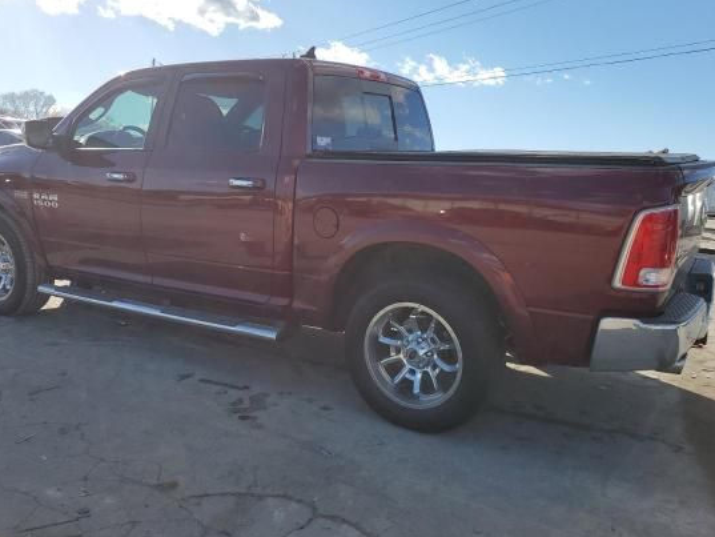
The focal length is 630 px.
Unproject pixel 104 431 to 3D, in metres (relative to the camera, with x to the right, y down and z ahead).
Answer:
(-1.34, 0.86, 3.34)

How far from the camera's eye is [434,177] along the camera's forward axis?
3233 mm

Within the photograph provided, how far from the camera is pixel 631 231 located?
2.80m

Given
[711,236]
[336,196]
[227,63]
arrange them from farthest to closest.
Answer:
1. [711,236]
2. [227,63]
3. [336,196]

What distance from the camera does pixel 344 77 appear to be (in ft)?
13.7

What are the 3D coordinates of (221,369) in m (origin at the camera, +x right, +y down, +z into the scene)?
(-0.93, 0.69, 4.35)

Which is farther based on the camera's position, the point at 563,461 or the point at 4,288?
the point at 4,288

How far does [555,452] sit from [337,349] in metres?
2.04

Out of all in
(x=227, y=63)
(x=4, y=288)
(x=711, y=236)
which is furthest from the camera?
(x=711, y=236)

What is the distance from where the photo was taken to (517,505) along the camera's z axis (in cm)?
280

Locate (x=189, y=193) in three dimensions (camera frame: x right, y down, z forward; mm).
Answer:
(-1076, -478, 4070)

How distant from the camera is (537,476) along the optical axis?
10.1ft

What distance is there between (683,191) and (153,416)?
2.96 m

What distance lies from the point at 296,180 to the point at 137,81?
175cm

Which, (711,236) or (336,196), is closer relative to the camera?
(336,196)

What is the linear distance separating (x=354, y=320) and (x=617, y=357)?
54.0 inches

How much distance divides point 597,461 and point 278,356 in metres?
2.33

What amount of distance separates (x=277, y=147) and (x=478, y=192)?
1.32 metres

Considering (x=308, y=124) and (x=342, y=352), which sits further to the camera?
(x=342, y=352)

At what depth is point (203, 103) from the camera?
425 cm

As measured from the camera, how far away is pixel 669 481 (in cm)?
307

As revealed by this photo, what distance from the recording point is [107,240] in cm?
459

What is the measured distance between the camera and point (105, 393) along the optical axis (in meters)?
3.83
